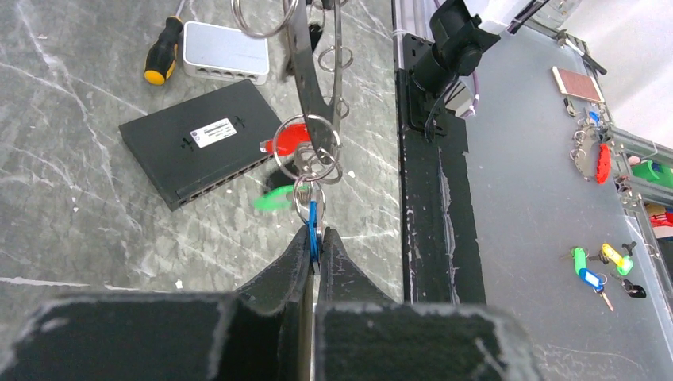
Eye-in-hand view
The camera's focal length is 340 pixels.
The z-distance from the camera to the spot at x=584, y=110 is 75.6 cm.
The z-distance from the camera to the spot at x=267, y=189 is 40.7 cm.
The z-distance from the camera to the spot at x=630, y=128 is 144.3 cm.
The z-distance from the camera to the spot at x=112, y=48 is 40.1 cm.
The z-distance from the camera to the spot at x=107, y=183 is 34.5 cm.
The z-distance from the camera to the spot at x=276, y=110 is 45.3 cm.
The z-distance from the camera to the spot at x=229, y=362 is 3.4 cm.
